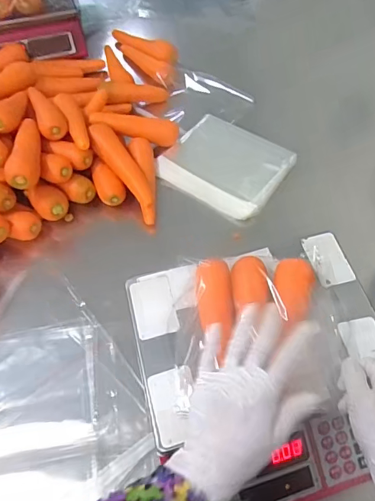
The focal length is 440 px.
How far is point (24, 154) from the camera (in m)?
0.721
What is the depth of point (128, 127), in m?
0.843
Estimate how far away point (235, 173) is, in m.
0.843
